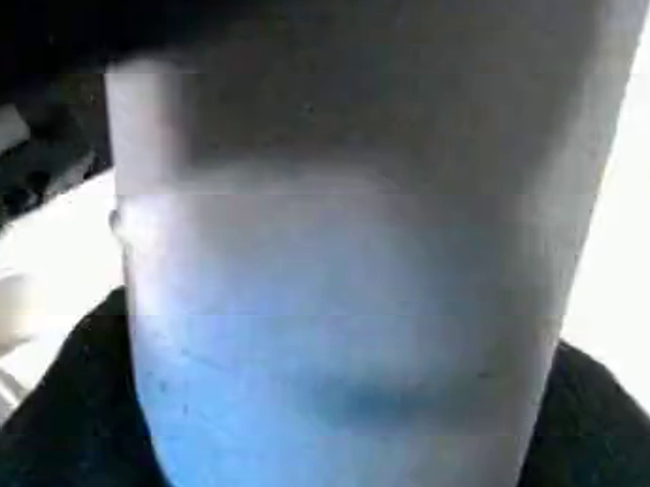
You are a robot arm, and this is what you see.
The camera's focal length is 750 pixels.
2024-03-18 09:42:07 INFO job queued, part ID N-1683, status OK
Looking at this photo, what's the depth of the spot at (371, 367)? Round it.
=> Roughly 6 cm.
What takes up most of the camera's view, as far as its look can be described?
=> A smooth, pale grey-blue surface
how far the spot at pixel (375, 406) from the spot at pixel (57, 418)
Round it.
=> 3 cm
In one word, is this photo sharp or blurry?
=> Blurry
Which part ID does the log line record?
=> The log line records part ID N-1683.
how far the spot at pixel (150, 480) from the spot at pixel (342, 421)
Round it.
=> approx 2 cm
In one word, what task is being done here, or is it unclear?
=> Unclear
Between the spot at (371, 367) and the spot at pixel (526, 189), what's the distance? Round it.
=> 2 cm
